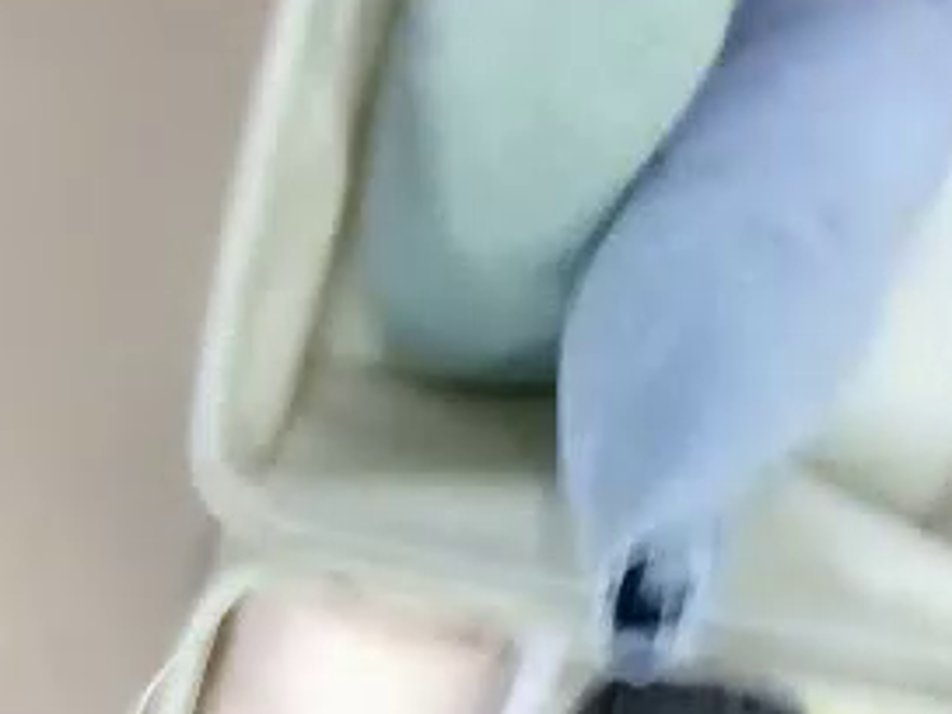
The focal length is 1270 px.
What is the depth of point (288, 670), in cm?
35.7
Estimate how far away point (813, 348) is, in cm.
30.0
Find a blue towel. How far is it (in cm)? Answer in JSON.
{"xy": [747, 260], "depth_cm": 29.4}
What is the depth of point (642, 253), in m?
0.30
